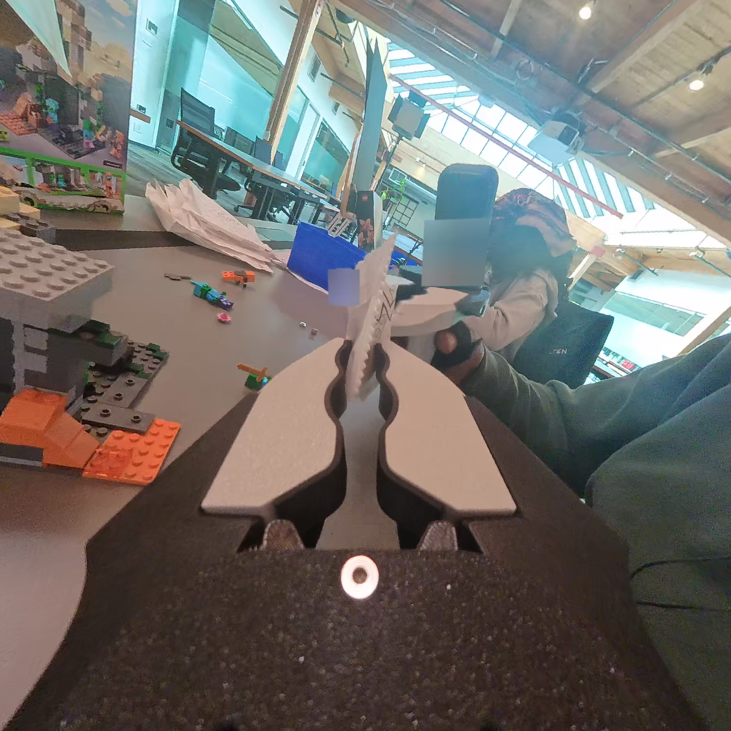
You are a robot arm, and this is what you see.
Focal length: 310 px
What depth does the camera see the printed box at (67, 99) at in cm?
34.9 cm.

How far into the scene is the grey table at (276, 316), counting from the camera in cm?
43.7 cm.

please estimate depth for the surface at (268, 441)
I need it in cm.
7.8 cm.

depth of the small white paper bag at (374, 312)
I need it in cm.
11.0 cm.

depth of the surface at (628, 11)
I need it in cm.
279.5 cm.

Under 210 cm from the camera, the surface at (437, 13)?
No.

